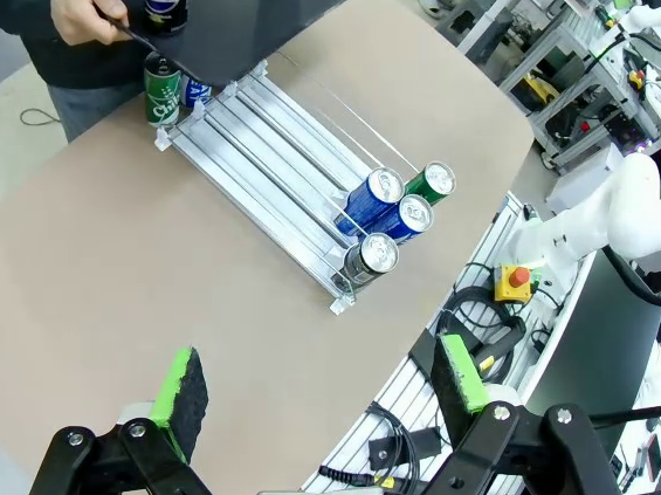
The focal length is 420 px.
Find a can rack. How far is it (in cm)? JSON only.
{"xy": [259, 146], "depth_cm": 66.2}
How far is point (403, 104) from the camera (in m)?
0.788
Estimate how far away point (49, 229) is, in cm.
53.9
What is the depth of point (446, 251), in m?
0.703
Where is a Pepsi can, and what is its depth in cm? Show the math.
Pixel: (381, 188)
Opposite edges: (356, 189), (381, 215)
Span in pixels = √((381 − 356)² + (215 − 189)²) = 36 px
Real span ≈ 4.9 cm
Distance from the camera = focal length × real span ÷ span in pixels = 420 × 4.9 ÷ 36 = 57.2 cm
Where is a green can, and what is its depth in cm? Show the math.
Pixel: (433, 183)
Opposite edges: (420, 172), (443, 197)
Span in pixels = √((443 − 420)² + (197 − 172)²) = 34 px
Real span ≈ 4.7 cm
Distance from the camera = focal length × real span ÷ span in pixels = 420 × 4.7 ÷ 34 = 58.1 cm
